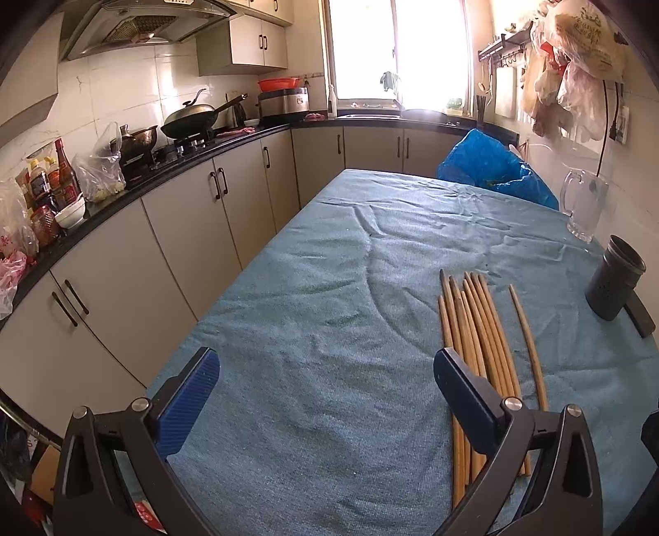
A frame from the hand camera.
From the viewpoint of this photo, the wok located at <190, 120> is 90.7 centimeters away.
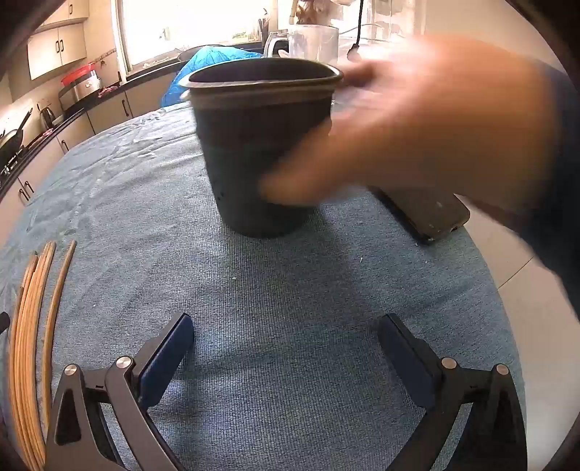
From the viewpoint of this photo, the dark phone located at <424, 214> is 14.8 centimeters away.
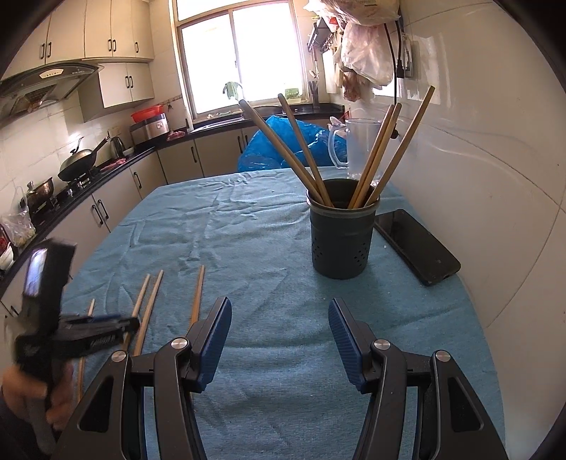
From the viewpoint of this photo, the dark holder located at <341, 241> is 22.2 centimeters away.
